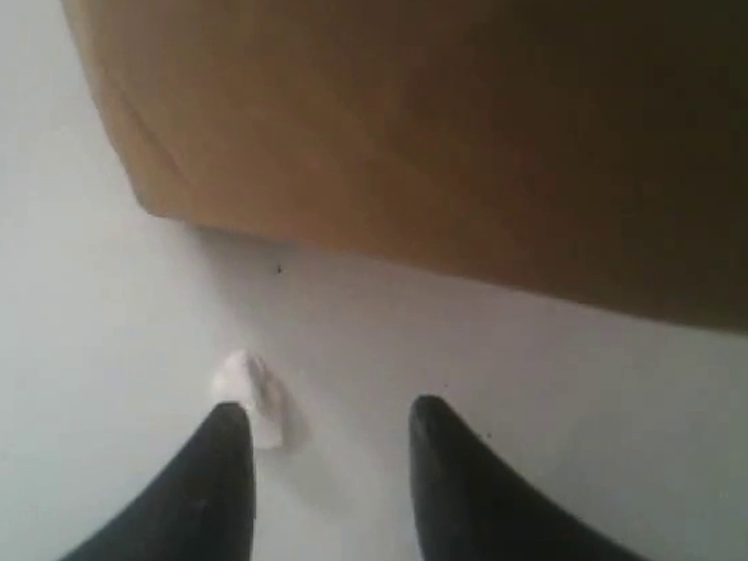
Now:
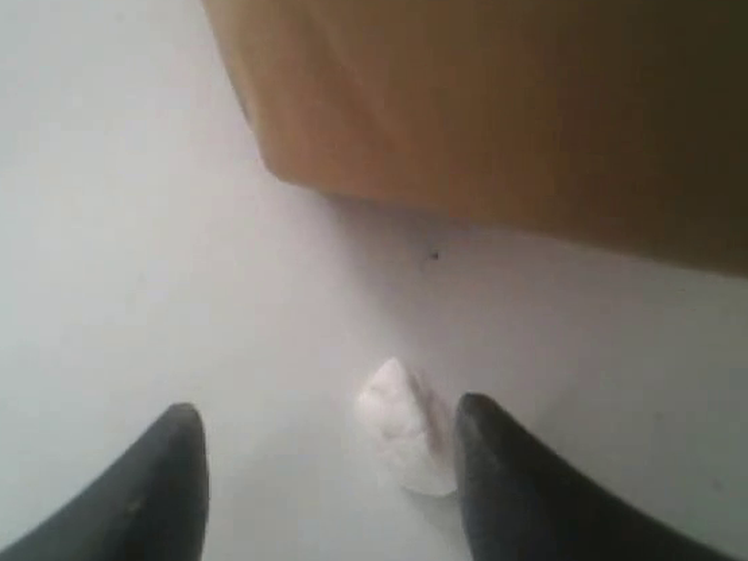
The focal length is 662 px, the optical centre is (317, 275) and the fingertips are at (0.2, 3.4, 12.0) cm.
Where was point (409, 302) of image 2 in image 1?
[255, 307]
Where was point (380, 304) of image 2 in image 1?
[232, 309]
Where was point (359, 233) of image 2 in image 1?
[216, 255]
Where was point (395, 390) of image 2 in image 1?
[238, 371]
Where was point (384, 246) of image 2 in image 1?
[237, 264]
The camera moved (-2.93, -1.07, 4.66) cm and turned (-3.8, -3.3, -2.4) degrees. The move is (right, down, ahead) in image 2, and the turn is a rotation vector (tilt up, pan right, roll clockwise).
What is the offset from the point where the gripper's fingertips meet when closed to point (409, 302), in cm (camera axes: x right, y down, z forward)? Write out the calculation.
Match in image 1: (255, 307)
Lens distortion: small
Corrected for the turn = (255, 307) rotated by (3.8, 3.3, 2.4) degrees = (293, 261)
Disparity in x = 293 - 409 = -116 px
Pixels from centre = 293 - 317 = -24 px
Depth = (focal length * move right - pixels from centre * move ahead) / disparity = (662 * (-2.93) - (-24) * 4.66) / (-116) = (-1939.66 - (-111.84)) / (-116) = -1827.82 / (-116) = 15.8 cm
Right of the camera = (x - centre x) * depth / focal length = (409 - 317) * 15.8 / 662 = 2.2 cm
Down from the camera = (y - centre y) * depth / focal length = (302 - 275) * 15.8 / 662 = 0.6 cm
Offset = (right, down, depth) - fingertips = (2.2, 0.6, 15.8) - (0.2, 3.4, 12.0) = (2.0, -2.8, 3.8) cm
Between the fingers? no
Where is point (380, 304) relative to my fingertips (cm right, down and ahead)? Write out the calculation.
Match in image 1: (232, 309)
Lens distortion: small
Corrected for the turn = (232, 309) rotated by (3.8, 3.3, 2.4) degrees = (270, 262)
Disparity in x = 270 - 380 = -110 px
Pixels from centre = 270 - 317 = -47 px
Depth = (focal length * move right - pixels from centre * move ahead) / disparity = (662 * (-2.93) - (-47) * 4.66) / (-110) = (-1939.66 - (-219.02)) / (-110) = -1720.64 / (-110) = 15.6 cm
Right of the camera = (x - centre x) * depth / focal length = (380 - 317) * 15.6 / 662 = 1.5 cm
Down from the camera = (y - centre y) * depth / focal length = (304 - 275) * 15.6 / 662 = 0.7 cm
Offset = (right, down, depth) - fingertips = (1.5, 0.7, 15.6) - (0.2, 3.4, 12.0) = (1.3, -2.7, 3.6) cm
Between the fingers? no
